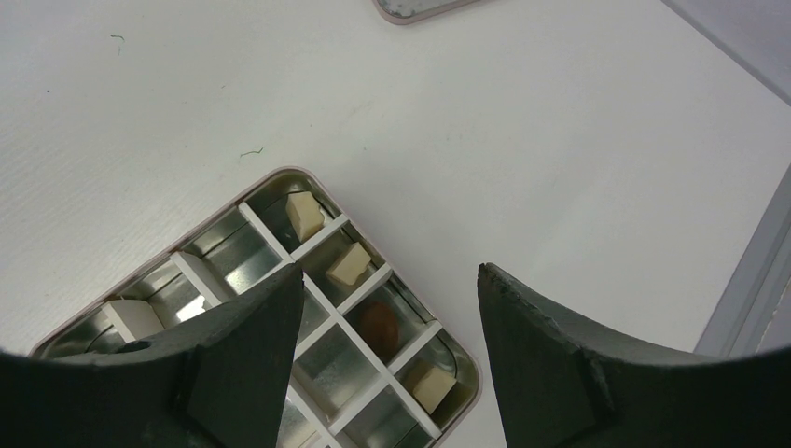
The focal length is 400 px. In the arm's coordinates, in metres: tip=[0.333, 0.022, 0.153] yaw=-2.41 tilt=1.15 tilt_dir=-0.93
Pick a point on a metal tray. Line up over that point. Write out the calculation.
Metal tray: pixel (353, 408)
Going straight down, the gripper lands at: (361, 292)
Error right in the picture ≈ -0.004 m
Error up in the picture ≈ -0.064 m
Picture right, in the arm's axes = (cos(yaw), sin(yaw)) = (cos(-2.41), sin(-2.41)) = (-0.744, -0.668)
Picture up, in the arm's axes = (-sin(yaw), cos(yaw)) = (0.668, -0.744)
Move = error right × picture right + error up × picture up = -0.004 × (-0.744, -0.668) + (-0.064) × (0.668, -0.744) = (-0.040, 0.050) m
Target = tip + move = (0.333, 0.022) + (-0.040, 0.050) = (0.293, 0.072) m
Distance to move = √((-0.040)² + 0.050²) = 0.064 m
Lined up before moving (within 0.02 m)? 0.064 ≥ 0.02, so no
